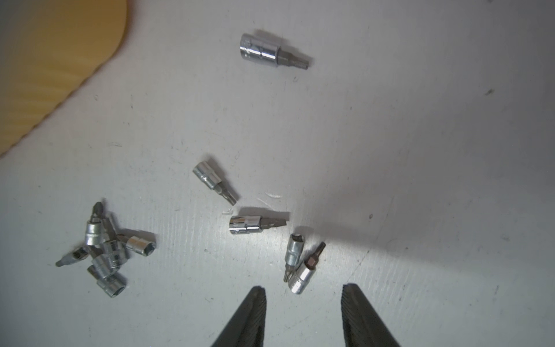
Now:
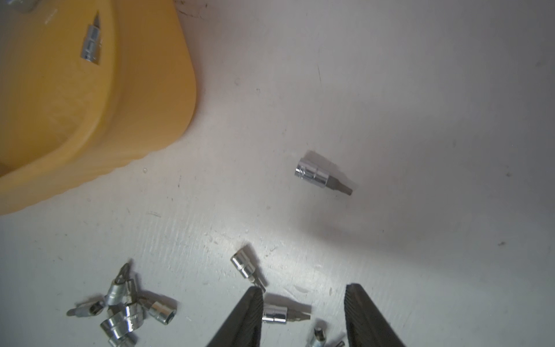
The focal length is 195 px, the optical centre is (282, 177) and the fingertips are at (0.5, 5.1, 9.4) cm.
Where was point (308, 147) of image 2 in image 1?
[255, 25]
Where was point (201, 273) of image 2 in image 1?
[172, 199]
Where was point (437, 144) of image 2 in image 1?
out of view
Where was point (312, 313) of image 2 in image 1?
[288, 219]
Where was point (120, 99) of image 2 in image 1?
out of view
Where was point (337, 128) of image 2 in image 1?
out of view
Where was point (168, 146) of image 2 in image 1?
[112, 61]
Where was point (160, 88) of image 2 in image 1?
out of view
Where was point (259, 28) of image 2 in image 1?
out of view
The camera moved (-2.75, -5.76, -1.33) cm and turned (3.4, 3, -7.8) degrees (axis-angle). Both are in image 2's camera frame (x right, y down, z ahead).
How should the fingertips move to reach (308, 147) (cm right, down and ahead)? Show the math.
Same point in image 1: (255, 25)
Lens distortion: small
Without the rotation = (255, 25) rotated by (-3.4, -3, 7.8) degrees = (265, 39)
Shift in y = 39 - 147 = -108 px
Pixels from centre = 39 - 177 = -138 px
Depth = (focal length · move down - pixels from centre · move ahead) / shift = (195 · (-5.76) - (-138) · (-1.33)) / (-108) = (-1123.2 - 183.54) / (-108) = -1306.74 / (-108) = 12.1 cm
Right of the camera = (x - centre x) · depth / focal length = (308 - 282) · 12.1 / 195 = 1.6 cm
Down from the camera = (y - centre y) · depth / focal length = (147 - 177) · 12.1 / 195 = -1.9 cm
Offset = (right, down, depth) - fingertips = (1.6, -1.9, 12.1) - (0.5, 5.1, 9.4) = (1.1, -7.0, 2.7) cm
Would the fingertips close on that exact spot? no
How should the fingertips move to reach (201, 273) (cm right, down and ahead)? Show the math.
Same point in image 1: (172, 199)
Lens distortion: small
Without the rotation = (172, 199) rotated by (-3.4, -3, 7.8) degrees = (155, 195)
Shift in y = 195 - 273 = -78 px
Pixels from centre = 195 - 177 = 18 px
Depth = (focal length · move down - pixels from centre · move ahead) / shift = (195 · (-5.76) - 18 · (-1.33)) / (-78) = (-1123.2 - (-23.94)) / (-78) = -1099.26 / (-78) = 14.1 cm
Right of the camera ≈ -5.9 cm
Down from the camera ≈ 6.5 cm
Offset = (right, down, depth) - fingertips = (-5.9, 6.5, 14.1) - (0.5, 5.1, 9.4) = (-6.4, 1.4, 4.7) cm
Would the fingertips close on that exact spot? no
